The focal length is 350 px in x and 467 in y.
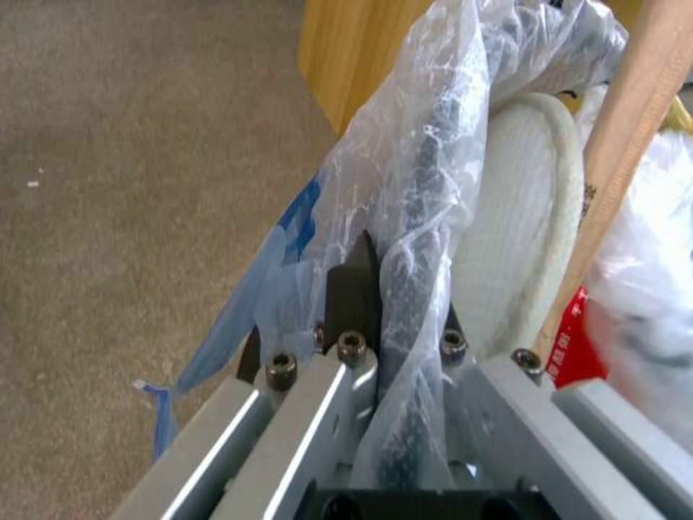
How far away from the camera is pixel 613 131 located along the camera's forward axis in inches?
5.82

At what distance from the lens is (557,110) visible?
0.14 m

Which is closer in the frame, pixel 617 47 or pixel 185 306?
pixel 617 47

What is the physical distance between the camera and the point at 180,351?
1.394 ft

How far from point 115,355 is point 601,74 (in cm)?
47.6

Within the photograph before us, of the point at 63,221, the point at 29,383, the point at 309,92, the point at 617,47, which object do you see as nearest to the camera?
the point at 617,47

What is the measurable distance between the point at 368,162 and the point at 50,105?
61.8cm

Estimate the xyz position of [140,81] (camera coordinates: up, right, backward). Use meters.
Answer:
(0.241, -0.360, -0.614)

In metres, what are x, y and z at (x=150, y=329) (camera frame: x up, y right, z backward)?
(-0.061, -0.237, -0.427)

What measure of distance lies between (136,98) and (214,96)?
129 mm

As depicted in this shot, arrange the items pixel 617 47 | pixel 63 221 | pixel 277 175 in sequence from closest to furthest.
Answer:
pixel 617 47
pixel 63 221
pixel 277 175

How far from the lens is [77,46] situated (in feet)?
1.99

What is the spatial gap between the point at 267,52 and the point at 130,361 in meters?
0.57

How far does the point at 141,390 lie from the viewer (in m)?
0.39

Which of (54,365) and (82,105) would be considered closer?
(54,365)

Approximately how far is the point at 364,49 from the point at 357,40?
0.02 metres

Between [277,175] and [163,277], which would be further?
[277,175]

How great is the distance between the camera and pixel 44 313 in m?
0.40

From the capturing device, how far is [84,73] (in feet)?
1.92

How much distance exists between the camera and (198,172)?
0.56 meters

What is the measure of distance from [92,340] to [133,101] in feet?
1.10

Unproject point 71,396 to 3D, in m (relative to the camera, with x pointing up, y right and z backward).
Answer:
(-0.107, -0.292, -0.371)

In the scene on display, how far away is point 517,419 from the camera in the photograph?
0.246 ft
